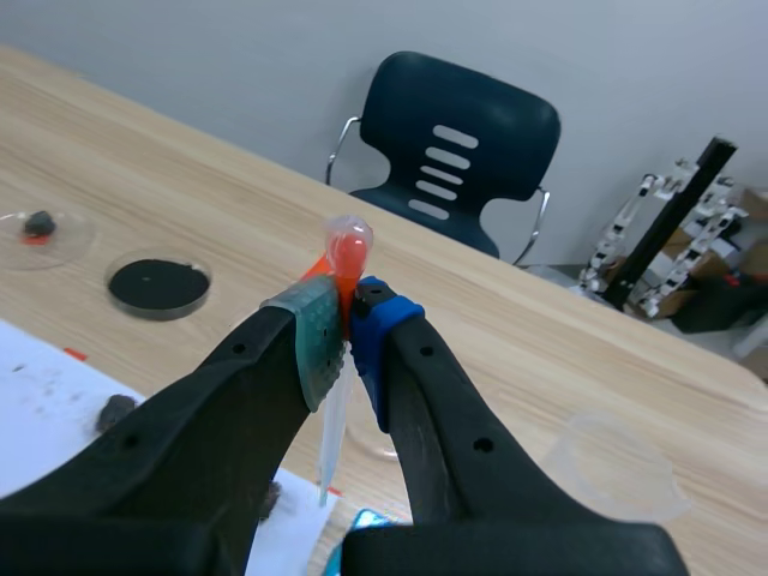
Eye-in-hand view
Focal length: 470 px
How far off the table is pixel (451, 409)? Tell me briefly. It's 27.0 centimetres up.
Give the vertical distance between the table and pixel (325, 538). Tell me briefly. It's 0.0 centimetres up.
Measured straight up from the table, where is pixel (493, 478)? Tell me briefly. It's 27.4 centimetres up.
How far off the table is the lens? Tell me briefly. It's 32.6 centimetres up.
